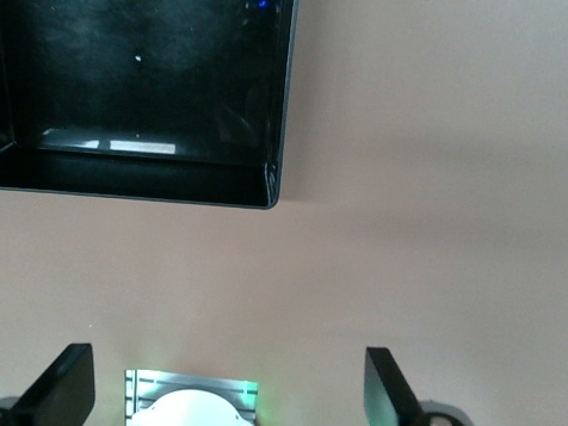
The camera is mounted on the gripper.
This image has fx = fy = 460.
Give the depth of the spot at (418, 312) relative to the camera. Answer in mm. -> The spot at (418, 312) sits about 644 mm away.
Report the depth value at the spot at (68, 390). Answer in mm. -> Estimated at 131 mm.
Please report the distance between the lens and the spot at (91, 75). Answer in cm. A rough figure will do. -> 50 cm, roughly.
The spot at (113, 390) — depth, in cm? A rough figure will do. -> I'd estimate 70 cm.
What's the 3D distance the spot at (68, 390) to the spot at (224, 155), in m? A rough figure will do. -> Around 0.43 m.
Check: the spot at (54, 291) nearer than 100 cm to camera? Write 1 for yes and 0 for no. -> 1
